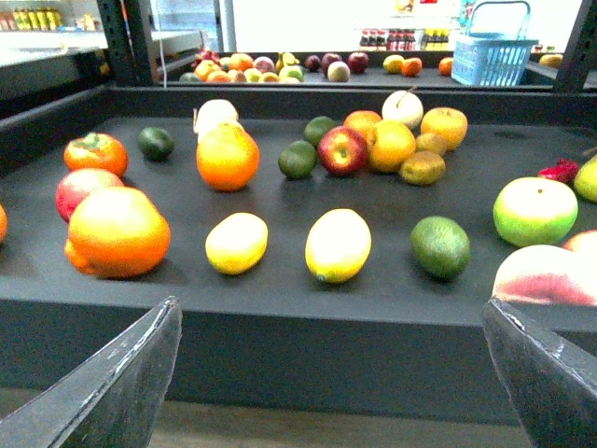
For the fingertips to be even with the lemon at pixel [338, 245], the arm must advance 23.5 cm.
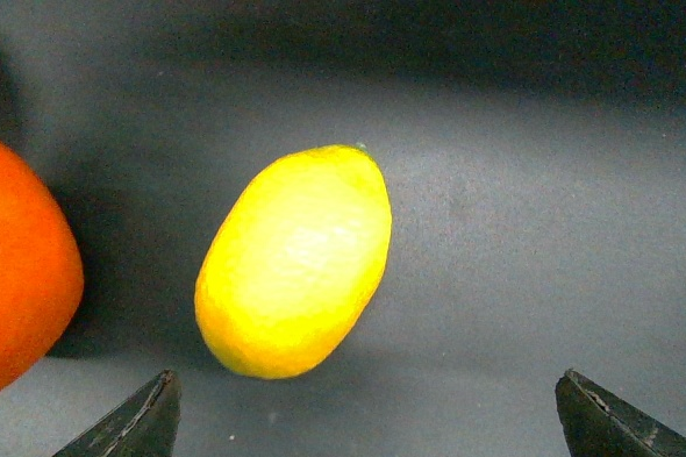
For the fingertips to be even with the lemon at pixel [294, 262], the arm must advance 4.0 cm.
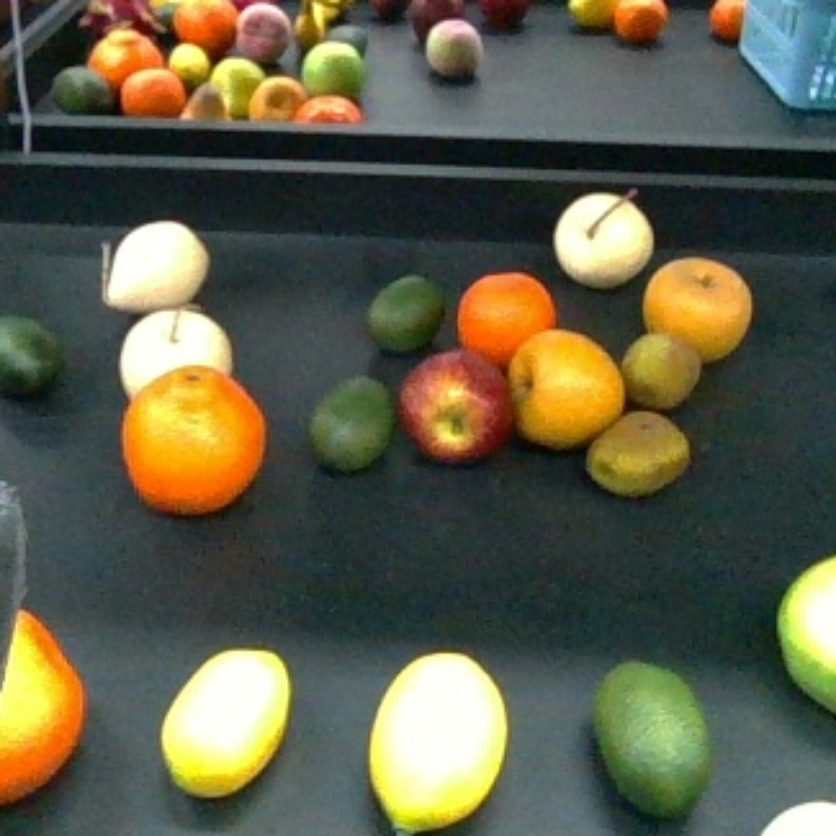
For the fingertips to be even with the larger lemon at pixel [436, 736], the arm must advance 24.5 cm.
